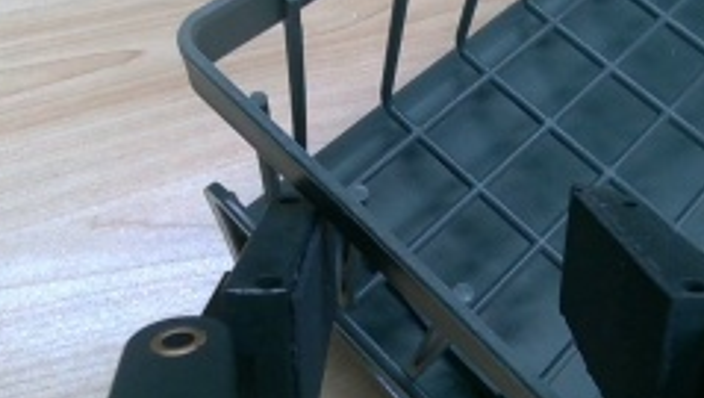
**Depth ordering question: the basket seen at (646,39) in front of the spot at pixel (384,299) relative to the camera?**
no

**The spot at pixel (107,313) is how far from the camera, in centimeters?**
about 18.0 cm

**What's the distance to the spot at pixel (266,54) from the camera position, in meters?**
about 0.222 m

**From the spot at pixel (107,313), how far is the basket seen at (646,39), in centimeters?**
about 18.1 cm

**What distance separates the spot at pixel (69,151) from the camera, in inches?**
about 7.9 in

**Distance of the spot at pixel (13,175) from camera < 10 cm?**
no

